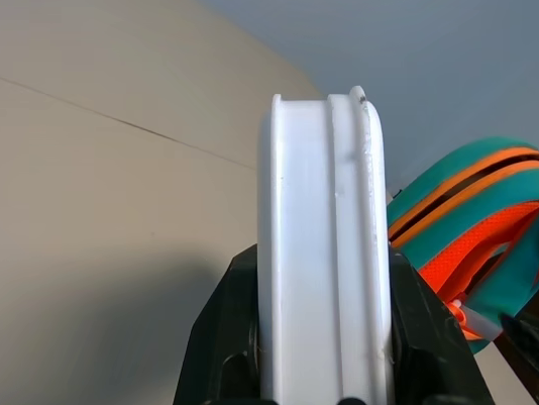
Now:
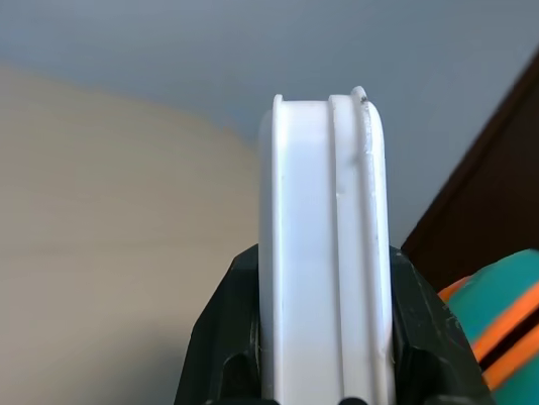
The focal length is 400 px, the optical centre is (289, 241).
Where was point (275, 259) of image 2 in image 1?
moved
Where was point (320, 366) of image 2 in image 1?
moved
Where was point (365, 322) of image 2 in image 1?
moved
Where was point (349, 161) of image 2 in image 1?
moved
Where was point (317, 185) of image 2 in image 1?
moved
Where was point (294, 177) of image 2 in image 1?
moved
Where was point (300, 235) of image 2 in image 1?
moved
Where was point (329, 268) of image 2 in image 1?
moved
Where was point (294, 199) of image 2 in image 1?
moved
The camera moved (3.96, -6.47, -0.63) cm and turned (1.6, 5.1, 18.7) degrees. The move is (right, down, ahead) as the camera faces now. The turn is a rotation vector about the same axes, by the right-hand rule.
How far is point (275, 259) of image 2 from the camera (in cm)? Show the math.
In image 1: it moved, so can't triangulate
Estimated depth ≈ 8.7 cm
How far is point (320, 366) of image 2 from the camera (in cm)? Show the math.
In image 1: it moved, so can't triangulate
Estimated depth ≈ 8.3 cm
